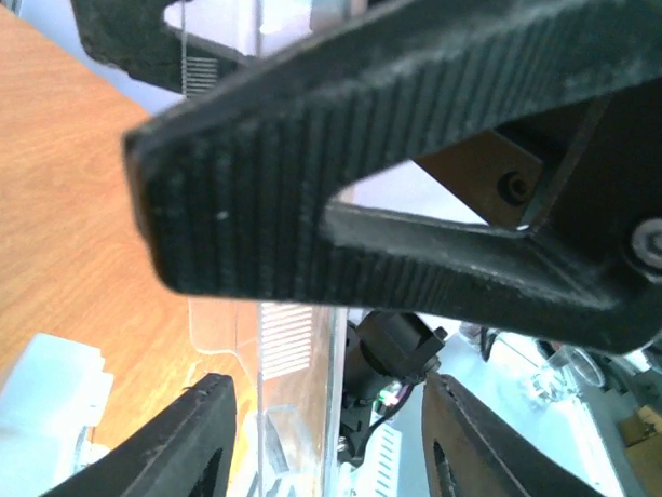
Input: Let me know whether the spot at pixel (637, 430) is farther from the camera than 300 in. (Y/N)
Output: N
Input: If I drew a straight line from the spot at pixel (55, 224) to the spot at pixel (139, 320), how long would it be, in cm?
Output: 14 cm
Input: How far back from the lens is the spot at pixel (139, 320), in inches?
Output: 16 in
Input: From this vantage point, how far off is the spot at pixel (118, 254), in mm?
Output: 458 mm
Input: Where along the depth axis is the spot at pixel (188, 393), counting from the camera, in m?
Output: 0.08 m
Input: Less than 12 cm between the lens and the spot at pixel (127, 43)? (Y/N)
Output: Y
